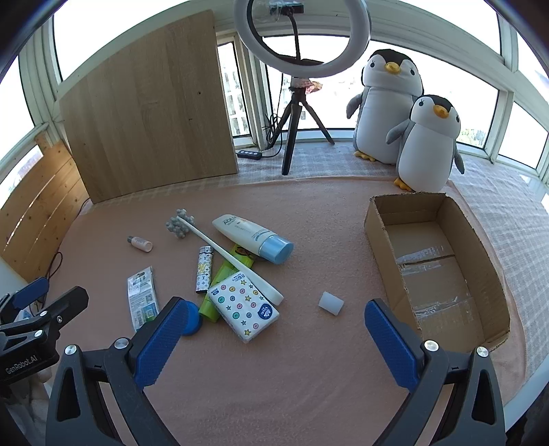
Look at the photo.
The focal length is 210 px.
I'm curious how wide the big white lotion tube is. Use cm.
4.1 centimetres.

Between the white massage stick and the lighter, which is further from where the shot was taken?
The lighter.

